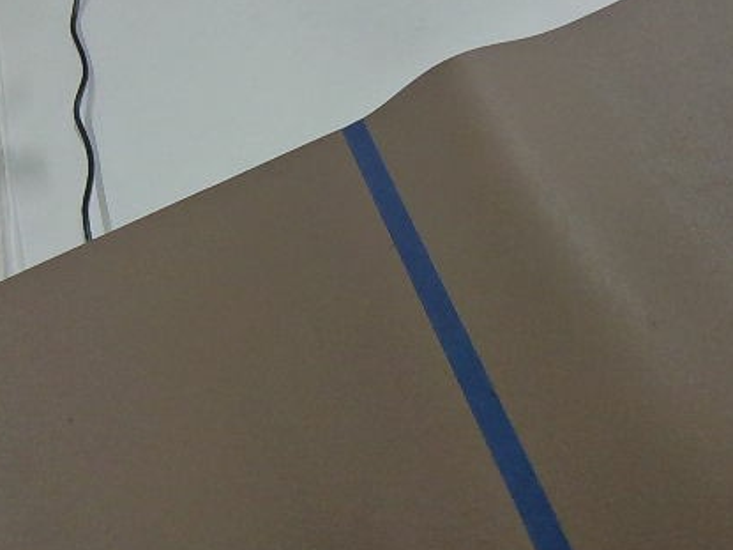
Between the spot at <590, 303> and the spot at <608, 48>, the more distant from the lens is the spot at <608, 48>.
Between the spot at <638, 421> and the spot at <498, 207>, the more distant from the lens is the spot at <498, 207>.
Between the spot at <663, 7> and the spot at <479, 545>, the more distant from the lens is the spot at <663, 7>.
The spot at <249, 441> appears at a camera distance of 0.296 meters.
